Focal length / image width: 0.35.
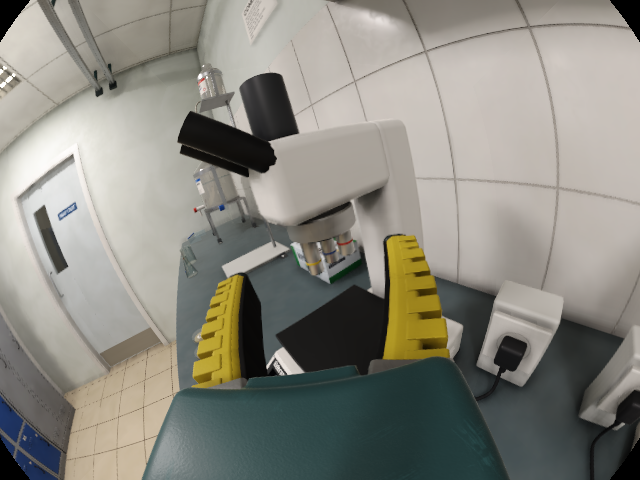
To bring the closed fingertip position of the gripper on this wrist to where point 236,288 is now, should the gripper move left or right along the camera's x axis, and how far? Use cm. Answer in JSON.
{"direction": "left", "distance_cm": 4.6}

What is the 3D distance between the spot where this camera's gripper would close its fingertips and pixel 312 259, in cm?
7.8

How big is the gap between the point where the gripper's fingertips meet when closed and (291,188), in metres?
0.07

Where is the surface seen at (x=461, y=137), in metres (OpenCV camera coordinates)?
(0.249, -0.181, 0.317)

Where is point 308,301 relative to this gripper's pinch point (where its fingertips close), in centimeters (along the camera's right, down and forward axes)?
(-2.8, 13.5, 42.9)

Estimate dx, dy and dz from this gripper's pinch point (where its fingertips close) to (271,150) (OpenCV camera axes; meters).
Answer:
(-0.033, -0.086, 0.011)

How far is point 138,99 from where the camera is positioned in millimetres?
1242

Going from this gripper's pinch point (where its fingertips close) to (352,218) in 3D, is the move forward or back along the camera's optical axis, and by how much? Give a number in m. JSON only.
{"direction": "forward", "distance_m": 0.066}

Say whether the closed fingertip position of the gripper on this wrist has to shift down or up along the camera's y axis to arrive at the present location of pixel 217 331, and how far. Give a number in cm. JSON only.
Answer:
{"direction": "down", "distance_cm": 1.7}

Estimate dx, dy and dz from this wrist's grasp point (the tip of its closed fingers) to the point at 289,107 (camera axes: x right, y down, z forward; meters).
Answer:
(-0.024, -0.133, 0.026)

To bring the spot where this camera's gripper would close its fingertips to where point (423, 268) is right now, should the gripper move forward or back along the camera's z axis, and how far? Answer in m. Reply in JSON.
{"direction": "back", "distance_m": 0.049}

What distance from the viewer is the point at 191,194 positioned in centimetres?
172.0

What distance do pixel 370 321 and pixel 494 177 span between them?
316 mm

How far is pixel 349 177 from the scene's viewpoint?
18.8 cm

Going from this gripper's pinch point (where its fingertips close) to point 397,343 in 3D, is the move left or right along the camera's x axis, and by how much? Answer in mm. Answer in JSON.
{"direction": "right", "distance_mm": 25}

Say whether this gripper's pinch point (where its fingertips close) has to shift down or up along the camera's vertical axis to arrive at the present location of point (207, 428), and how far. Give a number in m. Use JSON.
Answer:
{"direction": "down", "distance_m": 0.021}

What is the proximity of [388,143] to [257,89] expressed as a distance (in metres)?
0.13

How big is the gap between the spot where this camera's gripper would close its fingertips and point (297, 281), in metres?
0.55

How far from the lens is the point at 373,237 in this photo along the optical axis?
272 mm

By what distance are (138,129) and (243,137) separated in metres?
2.09
